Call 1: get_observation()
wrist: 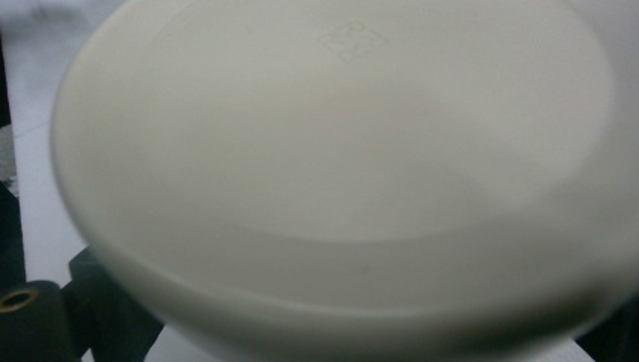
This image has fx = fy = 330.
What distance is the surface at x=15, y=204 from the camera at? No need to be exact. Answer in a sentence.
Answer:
The camera sees the surface at x=15, y=204 at a depth of 18 cm.
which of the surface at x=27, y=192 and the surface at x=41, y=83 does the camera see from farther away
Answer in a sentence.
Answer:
When the surface at x=27, y=192 and the surface at x=41, y=83 are compared by camera distance, the farther is the surface at x=41, y=83.
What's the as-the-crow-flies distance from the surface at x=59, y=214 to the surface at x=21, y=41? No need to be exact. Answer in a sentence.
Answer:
The actual distance between the surface at x=59, y=214 and the surface at x=21, y=41 is close to 21 cm.
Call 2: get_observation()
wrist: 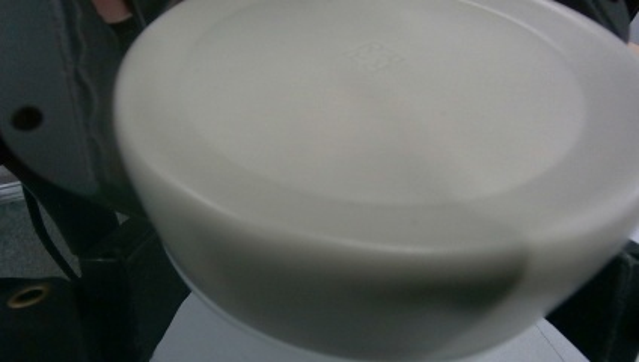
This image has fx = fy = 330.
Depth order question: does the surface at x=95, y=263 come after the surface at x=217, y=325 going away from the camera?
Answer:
No
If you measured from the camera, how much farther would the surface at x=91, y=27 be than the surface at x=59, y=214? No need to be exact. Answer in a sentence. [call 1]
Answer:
How much farther the surface at x=91, y=27 is than the surface at x=59, y=214 from the camera: 11 cm.
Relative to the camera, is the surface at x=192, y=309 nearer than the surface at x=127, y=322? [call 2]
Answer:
No
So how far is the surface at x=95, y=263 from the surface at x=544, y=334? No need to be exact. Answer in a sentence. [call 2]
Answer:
From the surface at x=95, y=263 to the surface at x=544, y=334 it is 21 cm.
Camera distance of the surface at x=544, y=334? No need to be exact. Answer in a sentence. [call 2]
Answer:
From the lens, the surface at x=544, y=334 is about 17 cm away.
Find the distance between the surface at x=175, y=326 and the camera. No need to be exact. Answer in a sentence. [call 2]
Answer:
The distance from the camera to the surface at x=175, y=326 comes out to 18 cm.
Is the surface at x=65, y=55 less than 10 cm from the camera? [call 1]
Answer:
No
